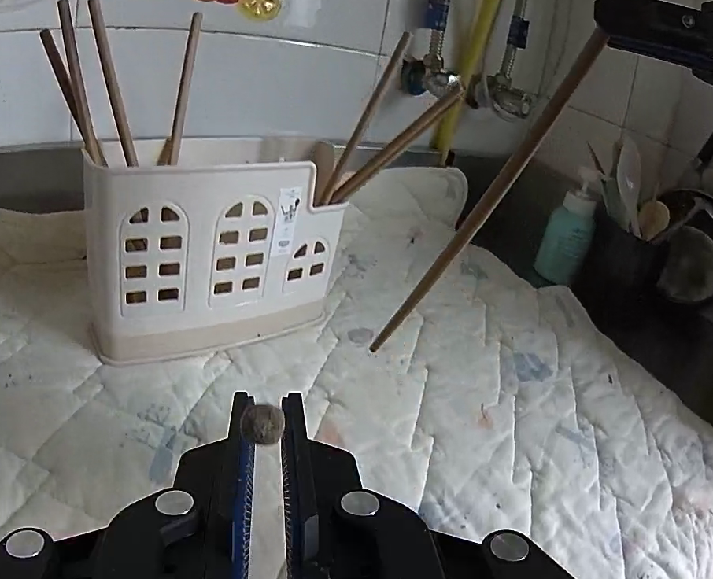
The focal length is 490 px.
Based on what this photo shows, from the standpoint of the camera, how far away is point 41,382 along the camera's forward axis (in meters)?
0.266

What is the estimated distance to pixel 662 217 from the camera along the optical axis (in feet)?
1.868

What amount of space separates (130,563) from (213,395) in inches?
10.12

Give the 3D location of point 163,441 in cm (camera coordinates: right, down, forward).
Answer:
(-11.1, 9.1, 26.0)

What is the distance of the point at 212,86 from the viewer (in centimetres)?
42.8

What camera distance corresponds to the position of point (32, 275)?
14.28 inches

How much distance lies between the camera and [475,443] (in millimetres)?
323

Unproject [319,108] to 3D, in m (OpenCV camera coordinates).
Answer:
(-0.037, -0.199, 0.509)

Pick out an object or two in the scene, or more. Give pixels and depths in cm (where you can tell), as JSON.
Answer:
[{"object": "chopstick", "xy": [263, 424]}, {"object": "utensil pot", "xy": [636, 256], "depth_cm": 54.0}, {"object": "teal bottle", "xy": [567, 241], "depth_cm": 60.4}, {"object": "white utensil holder", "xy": [203, 264], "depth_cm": 30.7}]

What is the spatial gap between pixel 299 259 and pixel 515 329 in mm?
239

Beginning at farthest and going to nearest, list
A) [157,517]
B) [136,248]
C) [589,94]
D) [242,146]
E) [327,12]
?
[589,94], [327,12], [242,146], [136,248], [157,517]

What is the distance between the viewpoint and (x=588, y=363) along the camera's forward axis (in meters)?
0.446

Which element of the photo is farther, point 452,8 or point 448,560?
point 452,8

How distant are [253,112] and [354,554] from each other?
1.532ft

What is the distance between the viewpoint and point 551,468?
1.020ft

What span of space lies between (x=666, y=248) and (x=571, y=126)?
9.49 inches

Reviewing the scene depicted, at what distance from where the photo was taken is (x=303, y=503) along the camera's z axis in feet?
0.264

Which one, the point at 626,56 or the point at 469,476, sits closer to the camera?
the point at 469,476
